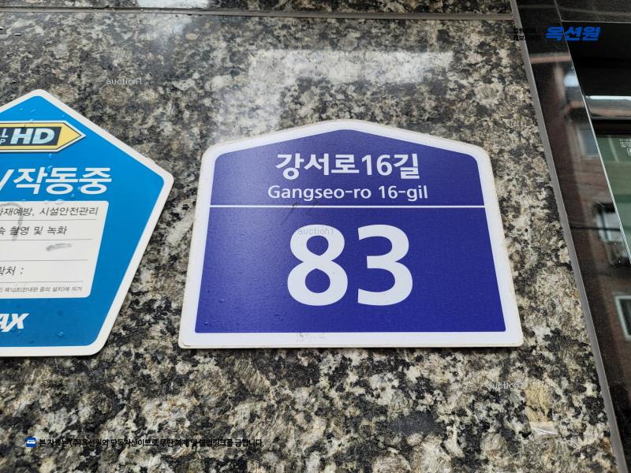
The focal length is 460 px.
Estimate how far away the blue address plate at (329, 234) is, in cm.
48.4
